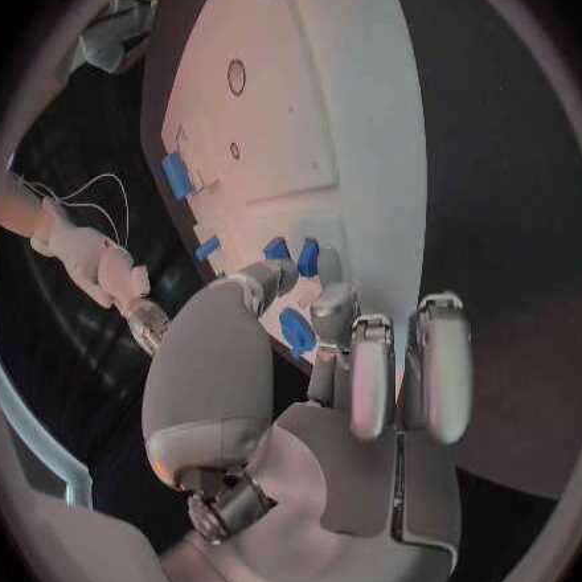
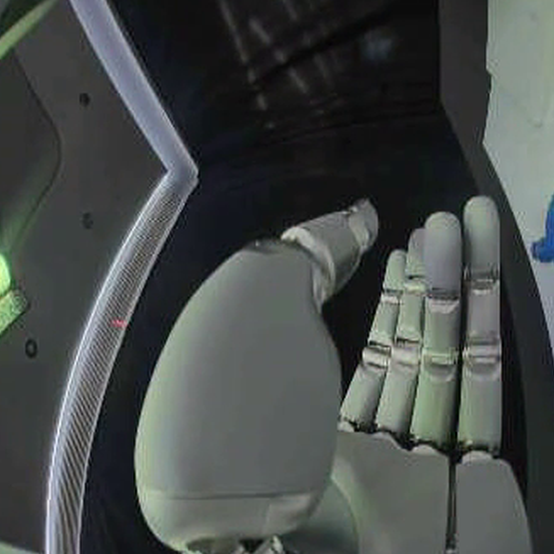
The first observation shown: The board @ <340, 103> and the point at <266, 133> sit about 0.054 m from each other.
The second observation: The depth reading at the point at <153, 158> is 1.575 m.
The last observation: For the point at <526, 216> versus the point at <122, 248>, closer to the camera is the point at <526, 216>.
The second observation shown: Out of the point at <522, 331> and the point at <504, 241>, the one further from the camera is the point at <504, 241>.
